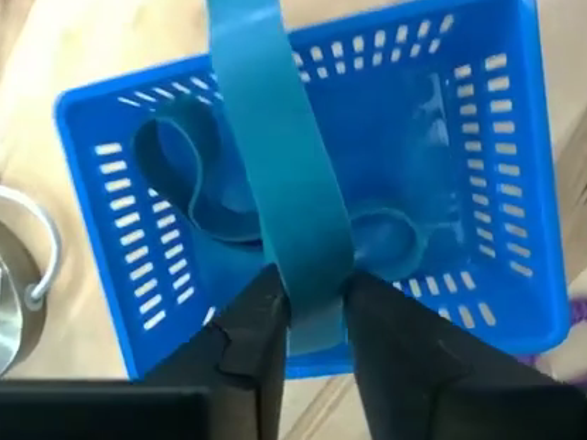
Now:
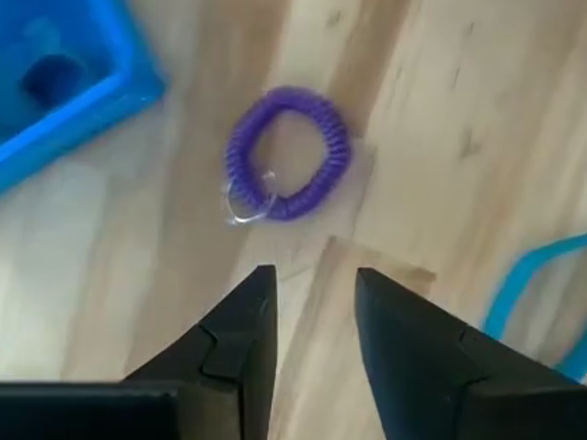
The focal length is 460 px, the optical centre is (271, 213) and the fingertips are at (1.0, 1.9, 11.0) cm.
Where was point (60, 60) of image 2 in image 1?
[401, 221]
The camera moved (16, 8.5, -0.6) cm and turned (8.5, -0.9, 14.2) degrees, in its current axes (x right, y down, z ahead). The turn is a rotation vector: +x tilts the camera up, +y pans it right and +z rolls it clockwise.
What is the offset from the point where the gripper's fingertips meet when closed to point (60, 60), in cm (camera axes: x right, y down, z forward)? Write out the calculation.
Match in image 1: (401, 221)
Lens distortion: small
Without the rotation = (401, 221) rotated by (-8.5, 0.9, -14.2) degrees = (416, 256)
Shift in x = 416 - 60 = 356 px
Pixels from centre = 416 - 271 = 145 px
Depth = (focal length * move right - pixels from centre * move ahead) / shift = (460 * 16 - 145 * (-0.6)) / 356 = (7360 - (-87)) / 356 = 7447 / 356 = 20.9 cm
Right of the camera = (x - centre x) * depth / focal length = (60 - 271) * 20.9 / 460 = -9.6 cm
Down from the camera = (y - centre y) * depth / focal length = (60 - 213) * 20.9 / 460 = -7.0 cm
Offset = (right, down, depth) - fingertips = (-9.6, -7.0, 20.9) - (1.0, 1.9, 11.0) = (-10.6, -8.9, 9.9) cm
Between the fingers? no
